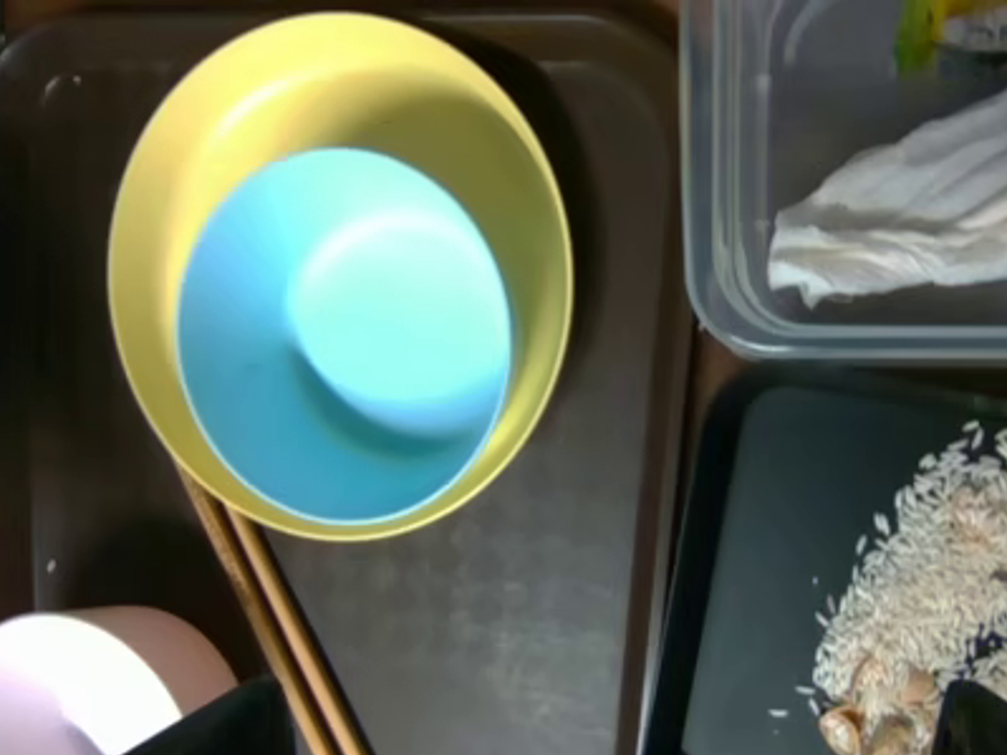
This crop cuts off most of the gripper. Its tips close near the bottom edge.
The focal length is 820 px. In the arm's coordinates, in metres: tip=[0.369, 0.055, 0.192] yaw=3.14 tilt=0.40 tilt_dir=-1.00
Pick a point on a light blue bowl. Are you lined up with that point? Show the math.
Light blue bowl: pixel (344, 304)
Spot straight below the gripper: (732, 498)
Error right in the picture ≈ -0.146 m
Error up in the picture ≈ 0.069 m
Picture right, in the arm's axes = (cos(yaw), sin(yaw)) = (cos(3.14), sin(3.14)) = (-1.000, 0.002)
Picture up, in the arm's axes = (-sin(yaw), cos(yaw)) = (-0.002, -1.000)
Move = error right × picture right + error up × picture up = -0.146 × (-1.000, 0.002) + 0.069 × (-0.002, -1.000) = (0.146, -0.069) m
Goal = tip + move = (0.369, 0.055) + (0.146, -0.069) = (0.515, -0.014) m
Length of the move = √(0.146² + (-0.069)²) = 0.161 m
Lined up (within 0.02 m)? 0.161 ≥ 0.02, so no
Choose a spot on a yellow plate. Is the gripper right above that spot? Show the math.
Yellow plate: pixel (326, 79)
Spot straight below the gripper: (732, 498)
Error right in the picture ≈ -0.146 m
Error up in the picture ≈ 0.149 m
Picture right, in the arm's axes = (cos(yaw), sin(yaw)) = (cos(3.14), sin(3.14)) = (-1.000, 0.002)
Picture up, in the arm's axes = (-sin(yaw), cos(yaw)) = (-0.002, -1.000)
Move = error right × picture right + error up × picture up = -0.146 × (-1.000, 0.002) + 0.149 × (-0.002, -1.000) = (0.146, -0.149) m
Goal = tip + move = (0.369, 0.055) + (0.146, -0.149) = (0.515, -0.094) m
Length of the move = √(0.146² + (-0.149)²) = 0.209 m
Lined up (within 0.02 m)? 0.209 ≥ 0.02, so no
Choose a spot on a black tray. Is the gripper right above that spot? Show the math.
Black tray: pixel (821, 438)
Spot straight below the gripper: (732, 498)
Error right in the picture ≈ 0.030 m
Error up in the picture ≈ 0.021 m
Picture right, in the arm's axes = (cos(yaw), sin(yaw)) = (cos(3.14), sin(3.14)) = (-1.000, 0.002)
Picture up, in the arm's axes = (-sin(yaw), cos(yaw)) = (-0.002, -1.000)
Move = error right × picture right + error up × picture up = 0.030 × (-1.000, 0.002) + 0.021 × (-0.002, -1.000) = (-0.030, -0.021) m
Goal = tip + move = (0.369, 0.055) + (-0.030, -0.021) = (0.339, 0.034) m
Length of the move = √((-0.030)² + (-0.021)²) = 0.037 m
Lined up (within 0.02 m)? 0.037 ≥ 0.02, so no
